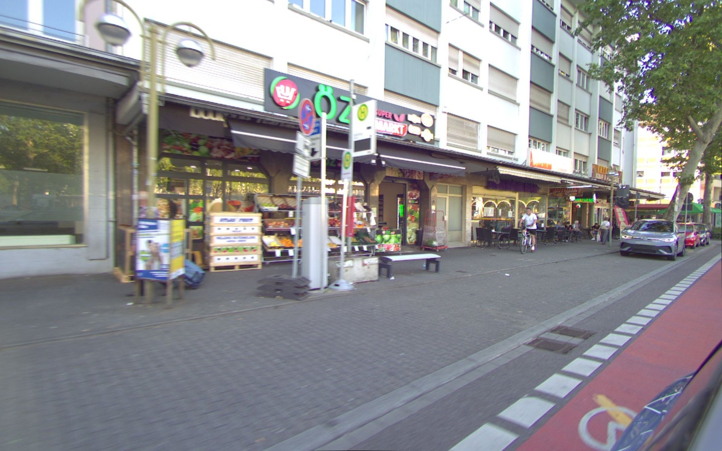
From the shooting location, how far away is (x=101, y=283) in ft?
22.1

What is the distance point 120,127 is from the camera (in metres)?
7.95

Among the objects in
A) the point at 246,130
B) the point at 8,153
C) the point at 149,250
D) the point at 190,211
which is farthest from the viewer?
the point at 8,153

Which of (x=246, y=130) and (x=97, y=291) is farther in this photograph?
(x=246, y=130)

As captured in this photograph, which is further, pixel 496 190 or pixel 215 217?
pixel 496 190

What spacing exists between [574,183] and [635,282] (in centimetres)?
1598

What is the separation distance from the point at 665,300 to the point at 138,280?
9.22 meters

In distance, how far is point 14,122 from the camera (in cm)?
875

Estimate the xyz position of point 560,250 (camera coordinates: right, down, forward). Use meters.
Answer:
(8.81, 1.20, 16.11)

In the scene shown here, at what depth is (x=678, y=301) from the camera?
698 centimetres

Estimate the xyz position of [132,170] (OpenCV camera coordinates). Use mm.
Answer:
(-4861, -1065, 8105)

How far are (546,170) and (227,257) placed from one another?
49.2 feet

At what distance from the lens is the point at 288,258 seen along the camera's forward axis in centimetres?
977

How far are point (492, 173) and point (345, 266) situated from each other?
40.4 feet

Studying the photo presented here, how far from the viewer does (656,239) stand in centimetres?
1498

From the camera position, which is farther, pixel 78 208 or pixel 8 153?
pixel 8 153

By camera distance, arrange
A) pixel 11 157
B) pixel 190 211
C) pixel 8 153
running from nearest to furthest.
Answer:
pixel 190 211 → pixel 8 153 → pixel 11 157

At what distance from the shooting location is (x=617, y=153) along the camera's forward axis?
30185mm

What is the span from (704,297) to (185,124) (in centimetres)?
1049

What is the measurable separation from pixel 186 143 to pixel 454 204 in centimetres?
1127

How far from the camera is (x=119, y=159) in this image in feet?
26.2

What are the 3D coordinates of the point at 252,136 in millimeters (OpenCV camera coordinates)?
(-2117, -1675, 7639)

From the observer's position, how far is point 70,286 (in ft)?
21.0
